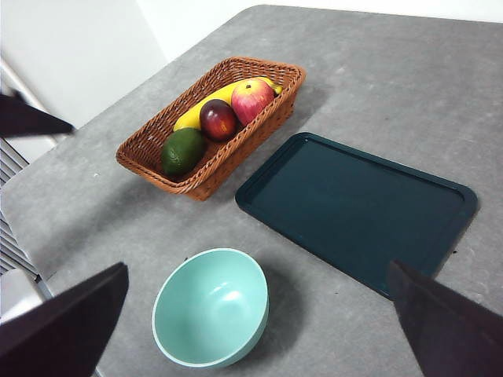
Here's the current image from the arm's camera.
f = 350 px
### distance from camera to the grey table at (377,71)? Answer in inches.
Maybe 24.1 inches.

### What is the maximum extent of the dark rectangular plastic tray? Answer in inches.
I'd say 10.6 inches.

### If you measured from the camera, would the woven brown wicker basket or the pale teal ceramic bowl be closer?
the pale teal ceramic bowl

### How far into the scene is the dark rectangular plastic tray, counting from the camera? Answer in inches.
About 17.1 inches.

